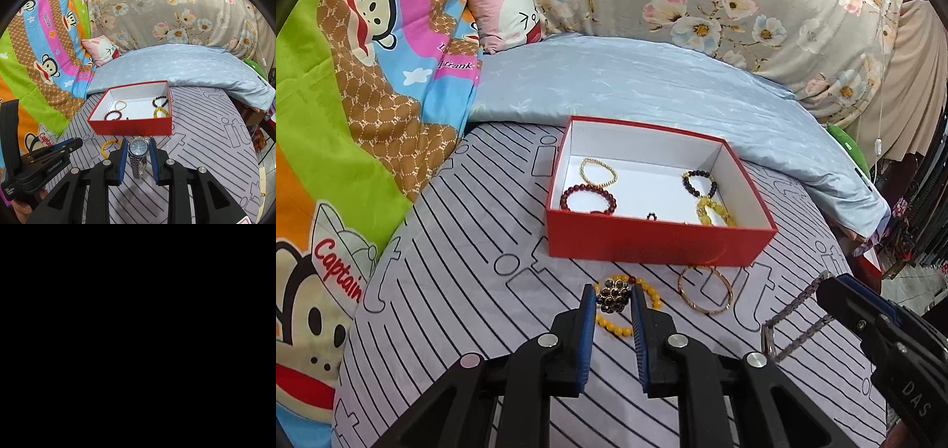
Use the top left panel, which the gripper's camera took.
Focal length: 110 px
1. How much is the distance from the spot at (96,37) to the silver watch at (138,148)?
121.0 cm
2. Between the spot at (140,117) and the spot at (165,62), what's the distance?
44.9 cm
3. Can you measure the spot at (112,43) to the spot at (60,83)?
80.2 cm
4. Quick one: depth of the silver watch at (138,148)?
11.4 cm
5. The spot at (127,123) and the spot at (124,193): distance?
16.2 cm
